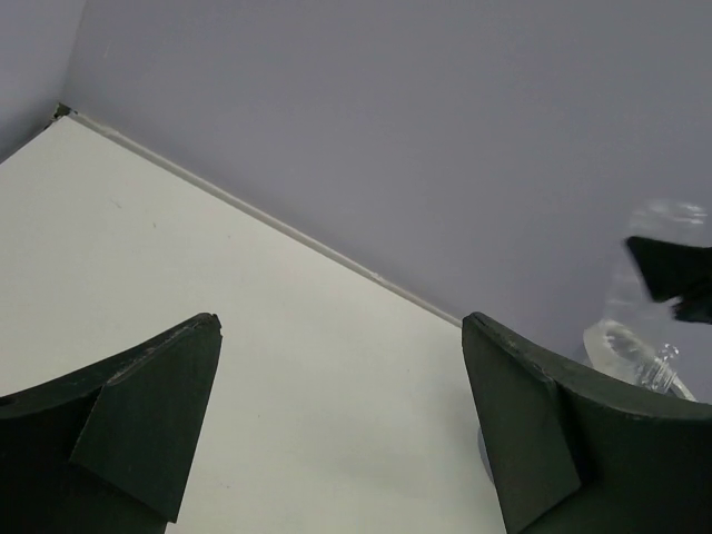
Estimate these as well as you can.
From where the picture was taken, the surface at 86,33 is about 62.2 cm away.
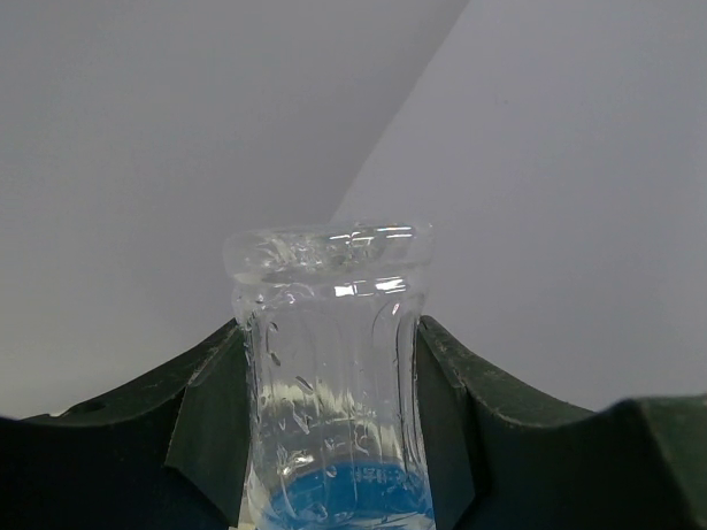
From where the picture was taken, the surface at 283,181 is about 57.6 cm away.
